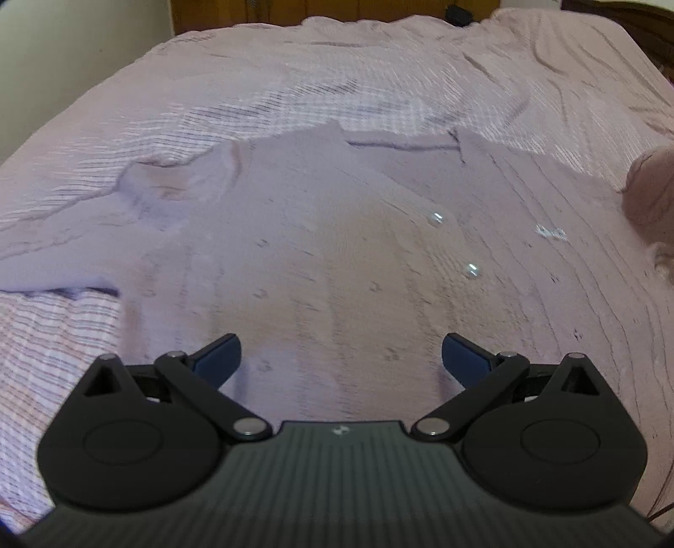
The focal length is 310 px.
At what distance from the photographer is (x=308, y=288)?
203 millimetres

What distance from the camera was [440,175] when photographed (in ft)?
0.98

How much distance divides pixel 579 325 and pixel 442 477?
0.703 feet

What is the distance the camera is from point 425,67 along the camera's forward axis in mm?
598

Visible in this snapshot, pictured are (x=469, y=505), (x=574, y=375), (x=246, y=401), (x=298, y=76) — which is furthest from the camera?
(x=298, y=76)

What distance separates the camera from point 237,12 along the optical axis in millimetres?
2031

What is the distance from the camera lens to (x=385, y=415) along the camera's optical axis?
0.15 meters

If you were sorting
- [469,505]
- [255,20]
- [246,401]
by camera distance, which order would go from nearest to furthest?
1. [469,505]
2. [246,401]
3. [255,20]

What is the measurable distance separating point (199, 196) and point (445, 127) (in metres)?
0.32

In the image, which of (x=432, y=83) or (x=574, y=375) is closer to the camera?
(x=574, y=375)

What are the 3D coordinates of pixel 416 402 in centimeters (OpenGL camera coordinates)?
(4.2, -7.6, -15.6)

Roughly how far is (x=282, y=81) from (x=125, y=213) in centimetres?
36.6

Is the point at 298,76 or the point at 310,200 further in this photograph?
the point at 298,76

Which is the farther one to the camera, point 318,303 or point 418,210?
point 418,210

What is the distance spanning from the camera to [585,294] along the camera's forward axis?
0.662 ft

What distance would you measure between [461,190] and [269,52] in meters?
0.68

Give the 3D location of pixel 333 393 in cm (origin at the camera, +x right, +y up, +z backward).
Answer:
(-0.4, -7.0, -15.9)

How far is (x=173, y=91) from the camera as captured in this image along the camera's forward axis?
46.3 centimetres

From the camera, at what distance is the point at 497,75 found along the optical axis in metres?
0.60

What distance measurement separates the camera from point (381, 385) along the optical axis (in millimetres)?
162

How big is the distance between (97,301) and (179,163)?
18.4 cm

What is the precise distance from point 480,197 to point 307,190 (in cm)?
16.6

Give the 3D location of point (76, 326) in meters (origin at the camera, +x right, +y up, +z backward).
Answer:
(-0.200, -0.047, -0.169)
